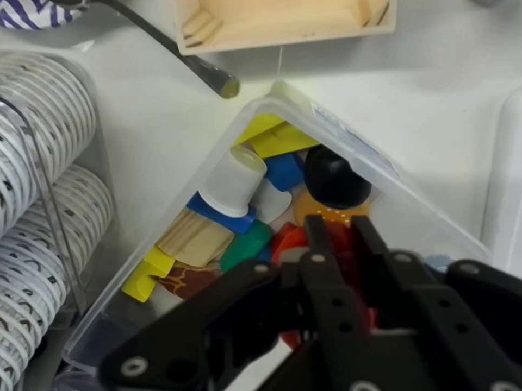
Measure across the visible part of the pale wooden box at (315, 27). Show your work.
Real size ≈ 15.4 cm
Edges: (176, 27), (394, 27)
Size in pixels = 394 - 176 = 218 px
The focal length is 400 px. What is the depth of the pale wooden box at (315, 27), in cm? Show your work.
Distance = focal length * real size / size in pixels = 400 * 15.4 / 218 = 28.3 cm
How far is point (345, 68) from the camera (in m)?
0.31
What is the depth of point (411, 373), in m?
0.08
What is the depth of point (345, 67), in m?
0.31
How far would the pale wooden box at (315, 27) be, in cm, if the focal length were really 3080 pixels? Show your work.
Distance = focal length * real size / size in pixels = 3080 * 15.4 / 218 = 217.6 cm
